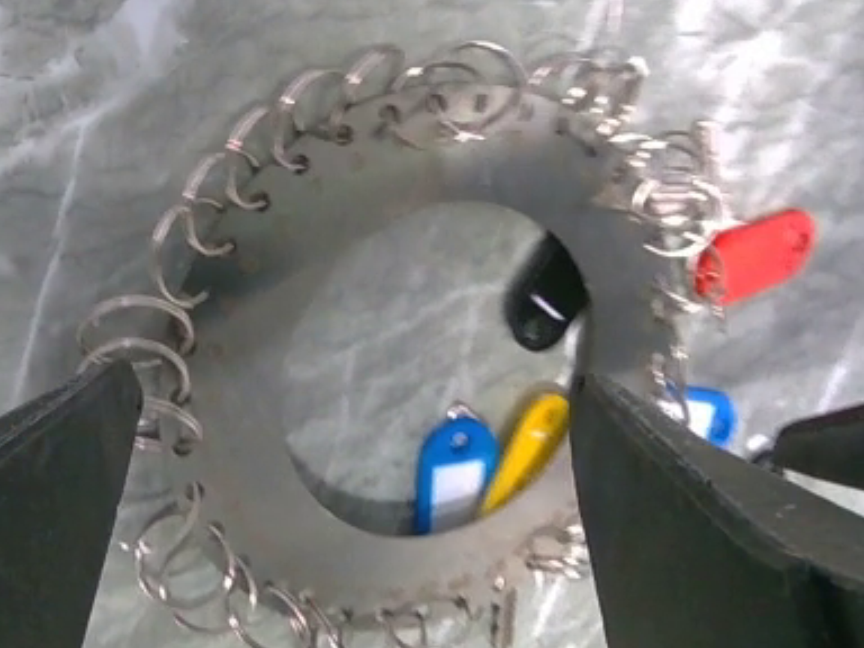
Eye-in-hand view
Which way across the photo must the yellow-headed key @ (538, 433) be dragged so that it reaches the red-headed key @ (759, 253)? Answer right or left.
right

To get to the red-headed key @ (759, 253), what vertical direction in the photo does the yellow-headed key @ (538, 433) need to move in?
up

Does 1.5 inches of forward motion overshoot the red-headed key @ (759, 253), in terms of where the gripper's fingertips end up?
No

